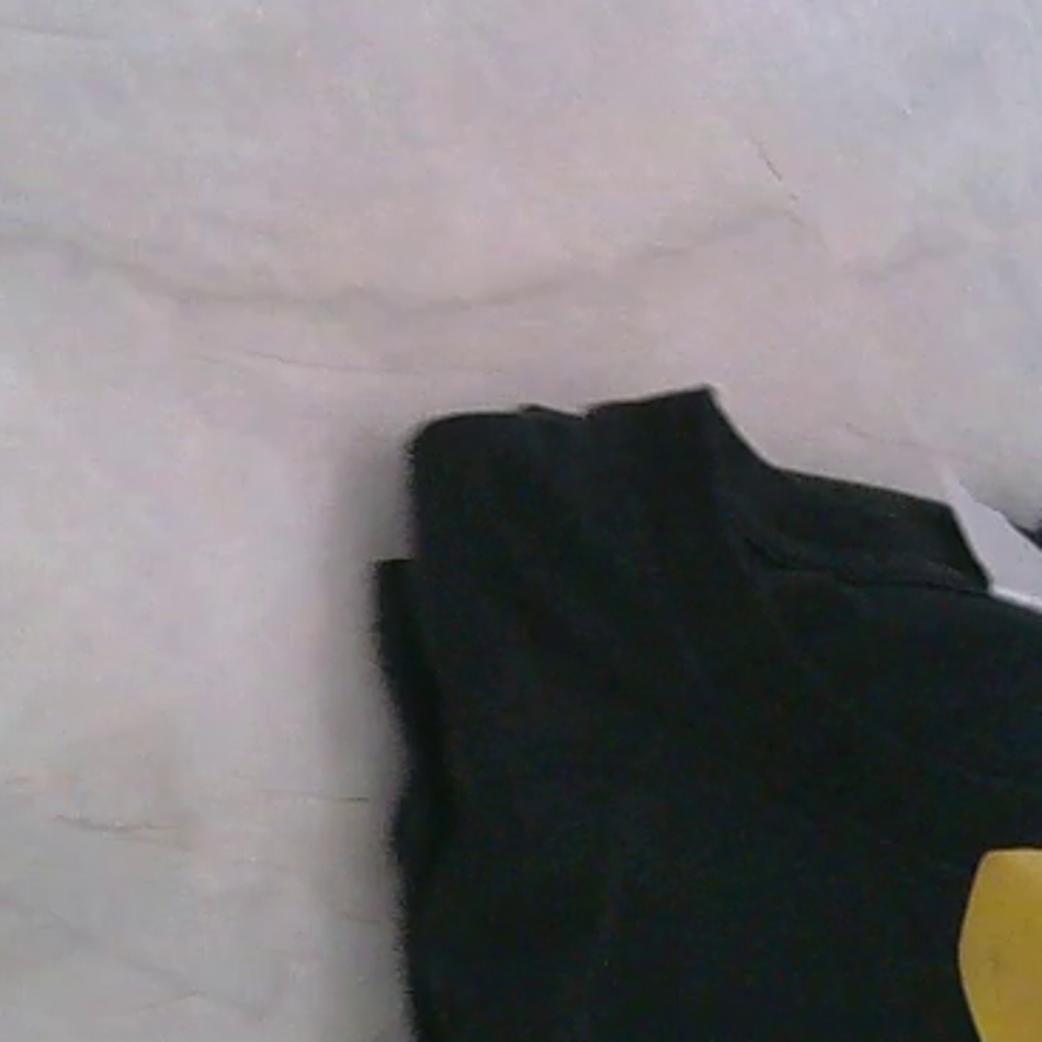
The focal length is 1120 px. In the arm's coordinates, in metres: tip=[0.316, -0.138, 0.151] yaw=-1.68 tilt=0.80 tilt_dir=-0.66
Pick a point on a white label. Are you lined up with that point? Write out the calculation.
White label: at (1020, 560)
Where the gripper would land if lowered straight down: (121, 808)
Offset right in the image ~ 0.199 m
Offset up in the image ~ 0.053 m
Image right, in the arm's axes = (cos(yaw), sin(yaw)) = (cos(-1.68), sin(-1.68)) = (-0.109, -0.994)
Image up, in the arm's axes = (-sin(yaw), cos(yaw)) = (0.994, -0.109)
Move = offset right * image right + offset up * image up = 0.199 * (-0.109, -0.994) + 0.053 * (0.994, -0.109) = (0.031, -0.204) m
Goal = tip + move = (0.316, -0.138) + (0.031, -0.204) = (0.347, -0.342) m
Distance to move = sqrt(0.031**2 + (-0.204)**2) = 0.206 m
Lined up (within 0.02 m)? 0.206 >= 0.02, so no
